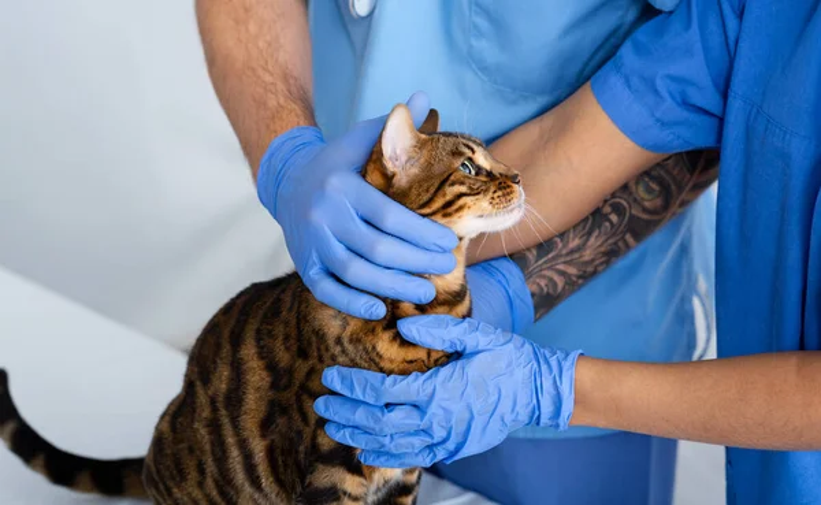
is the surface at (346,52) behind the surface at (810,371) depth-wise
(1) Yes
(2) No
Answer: 1
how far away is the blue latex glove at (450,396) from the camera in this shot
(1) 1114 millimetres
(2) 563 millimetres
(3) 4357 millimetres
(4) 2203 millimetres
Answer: 1
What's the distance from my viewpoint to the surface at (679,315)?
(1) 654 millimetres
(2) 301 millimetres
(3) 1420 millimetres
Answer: 3
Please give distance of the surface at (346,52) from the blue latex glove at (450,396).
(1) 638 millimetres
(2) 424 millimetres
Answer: 2
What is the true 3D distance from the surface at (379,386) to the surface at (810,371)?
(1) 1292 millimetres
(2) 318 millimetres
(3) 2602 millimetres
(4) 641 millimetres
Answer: 2
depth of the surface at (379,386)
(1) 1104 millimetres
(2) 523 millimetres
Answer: 1
